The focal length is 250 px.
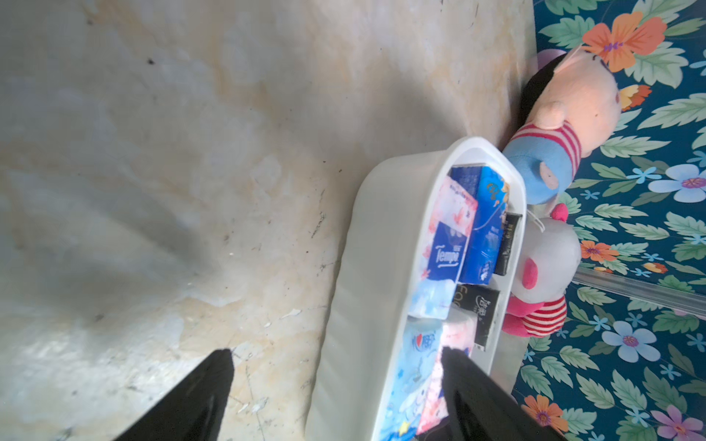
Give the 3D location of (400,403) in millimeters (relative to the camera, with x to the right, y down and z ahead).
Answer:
(31, 91, 132)

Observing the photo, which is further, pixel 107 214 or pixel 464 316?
pixel 464 316

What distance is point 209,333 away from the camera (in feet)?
0.409

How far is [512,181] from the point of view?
7.30 inches

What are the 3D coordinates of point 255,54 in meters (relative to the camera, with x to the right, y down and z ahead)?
(-0.042, -0.075, 0.117)

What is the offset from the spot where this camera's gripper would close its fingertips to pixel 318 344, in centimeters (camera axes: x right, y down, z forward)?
(-1.7, 3.0, 7.8)

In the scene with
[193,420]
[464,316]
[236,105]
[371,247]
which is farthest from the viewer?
[464,316]

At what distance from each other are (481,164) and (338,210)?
0.094 meters

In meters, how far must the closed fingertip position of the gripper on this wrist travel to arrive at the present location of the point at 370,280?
0.048

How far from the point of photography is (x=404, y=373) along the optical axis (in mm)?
128

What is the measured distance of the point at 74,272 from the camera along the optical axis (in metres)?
0.090

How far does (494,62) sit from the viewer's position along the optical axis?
0.270m

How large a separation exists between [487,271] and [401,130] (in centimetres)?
11.6

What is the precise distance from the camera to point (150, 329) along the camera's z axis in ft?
0.356

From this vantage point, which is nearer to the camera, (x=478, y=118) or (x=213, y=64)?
(x=213, y=64)

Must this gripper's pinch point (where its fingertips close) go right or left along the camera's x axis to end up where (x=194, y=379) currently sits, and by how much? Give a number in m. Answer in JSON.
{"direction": "left", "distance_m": 0.046}

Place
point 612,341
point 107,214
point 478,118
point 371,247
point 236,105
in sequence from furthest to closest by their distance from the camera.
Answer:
point 612,341, point 478,118, point 371,247, point 236,105, point 107,214

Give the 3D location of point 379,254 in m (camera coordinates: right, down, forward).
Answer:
(0.019, 0.017, 0.134)

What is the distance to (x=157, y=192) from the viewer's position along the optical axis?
0.336 ft

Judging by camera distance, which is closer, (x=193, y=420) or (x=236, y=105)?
(x=193, y=420)

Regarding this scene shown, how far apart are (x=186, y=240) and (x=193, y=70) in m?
0.068

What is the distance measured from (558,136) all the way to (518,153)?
4.0 centimetres

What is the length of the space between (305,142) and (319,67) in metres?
0.040

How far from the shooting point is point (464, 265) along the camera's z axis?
0.516 feet

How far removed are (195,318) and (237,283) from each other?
0.077ft

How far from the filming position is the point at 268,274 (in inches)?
5.50

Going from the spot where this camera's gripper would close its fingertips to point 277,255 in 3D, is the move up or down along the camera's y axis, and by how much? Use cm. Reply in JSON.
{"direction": "up", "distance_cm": 3.3}
